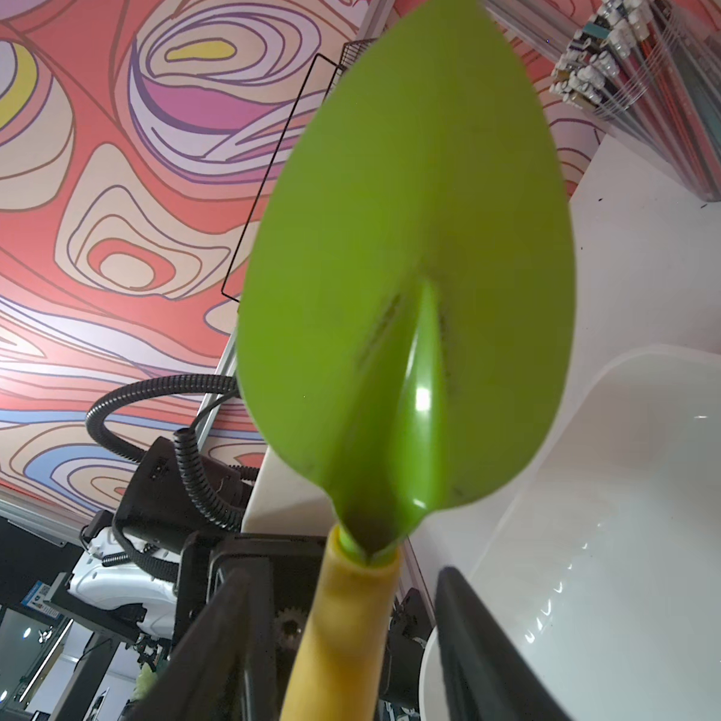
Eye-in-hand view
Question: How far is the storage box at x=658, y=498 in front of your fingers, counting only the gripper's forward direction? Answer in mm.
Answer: 171

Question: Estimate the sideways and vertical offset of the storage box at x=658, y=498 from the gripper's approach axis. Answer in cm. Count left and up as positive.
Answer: [-24.1, -13.8]

